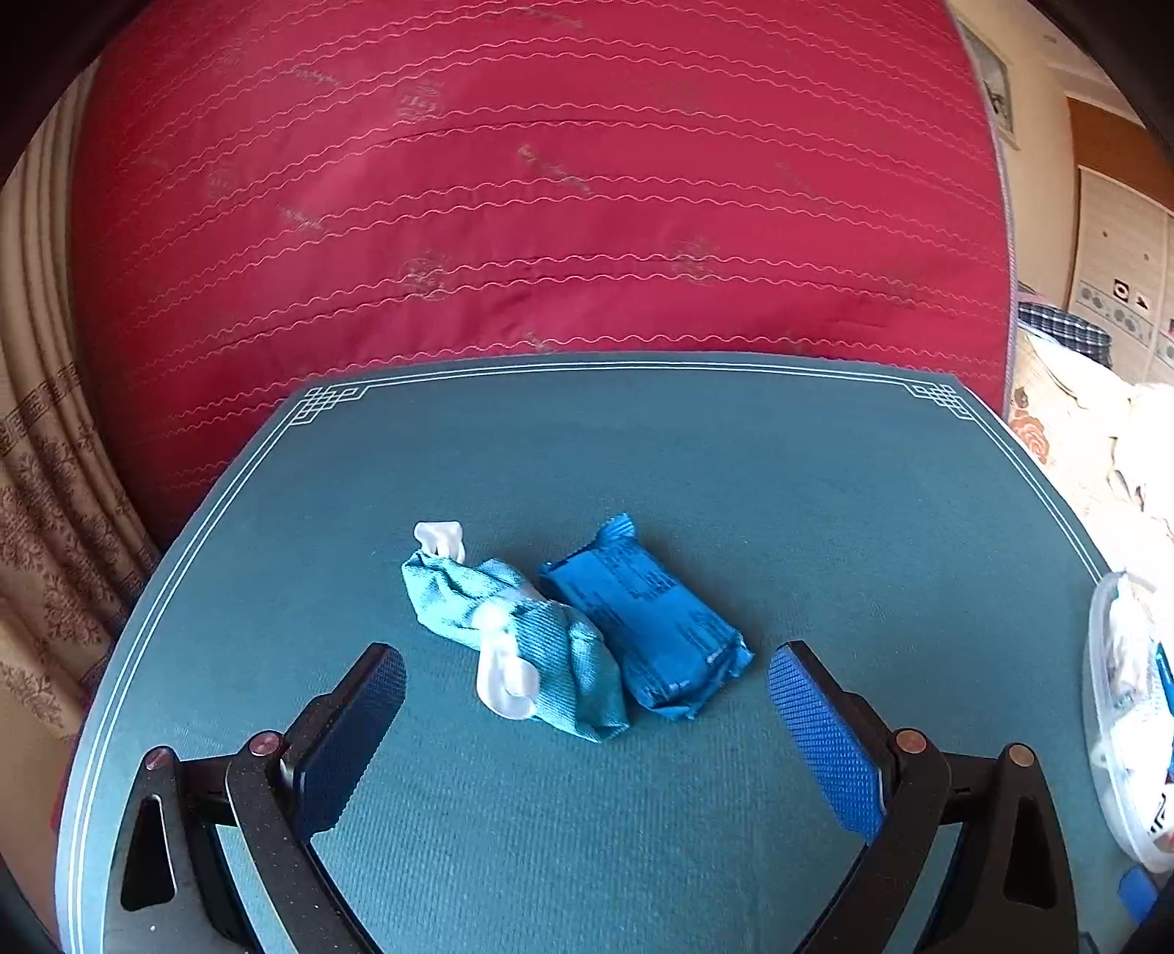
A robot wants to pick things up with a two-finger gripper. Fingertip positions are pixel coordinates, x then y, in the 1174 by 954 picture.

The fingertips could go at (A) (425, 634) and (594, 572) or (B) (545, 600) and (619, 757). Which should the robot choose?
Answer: B

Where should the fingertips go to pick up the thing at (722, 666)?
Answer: [[525, 597], [621, 760]]

